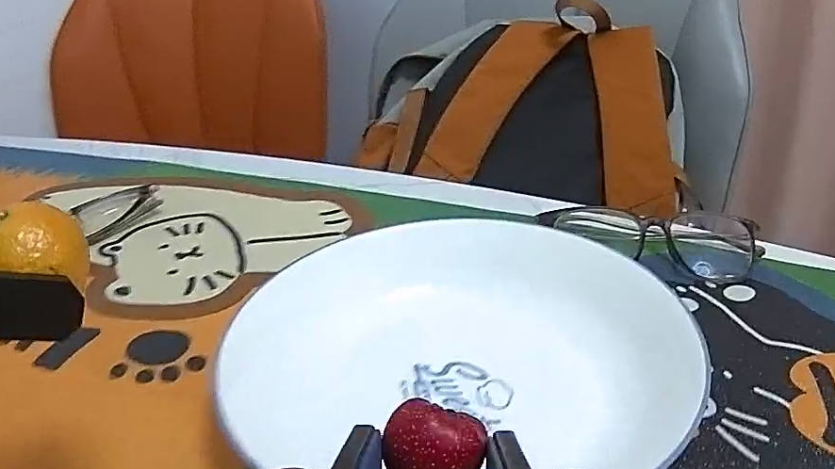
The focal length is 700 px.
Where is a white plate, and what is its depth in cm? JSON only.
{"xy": [539, 331], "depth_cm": 34.1}
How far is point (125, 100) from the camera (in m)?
1.073
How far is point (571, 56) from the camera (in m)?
0.730
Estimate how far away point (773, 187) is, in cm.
141.2
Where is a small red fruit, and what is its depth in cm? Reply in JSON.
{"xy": [429, 445], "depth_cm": 13.7}
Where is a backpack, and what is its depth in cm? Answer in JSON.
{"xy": [545, 110], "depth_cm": 70.6}
